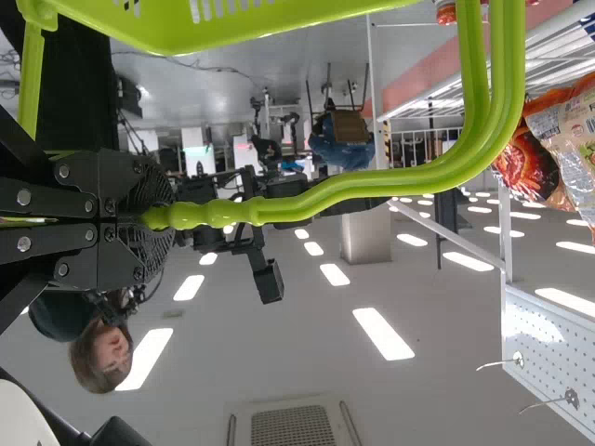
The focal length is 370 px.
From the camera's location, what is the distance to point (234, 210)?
7.10 inches

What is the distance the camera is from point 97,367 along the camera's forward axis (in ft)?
3.907

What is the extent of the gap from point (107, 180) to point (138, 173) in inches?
0.85

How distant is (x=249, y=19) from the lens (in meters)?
0.301

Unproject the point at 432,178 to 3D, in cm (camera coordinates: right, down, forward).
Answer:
(5.8, -1.7, 15.4)

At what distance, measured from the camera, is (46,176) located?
131 millimetres

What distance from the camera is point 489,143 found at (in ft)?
0.477

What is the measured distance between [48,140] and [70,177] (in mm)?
1133

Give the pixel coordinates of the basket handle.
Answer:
[372,190]

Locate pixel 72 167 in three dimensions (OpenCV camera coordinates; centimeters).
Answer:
(-8.6, -2.0, 14.0)

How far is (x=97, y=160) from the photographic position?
151 millimetres

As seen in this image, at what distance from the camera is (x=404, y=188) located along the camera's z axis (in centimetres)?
16.0

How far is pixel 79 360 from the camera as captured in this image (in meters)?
1.187
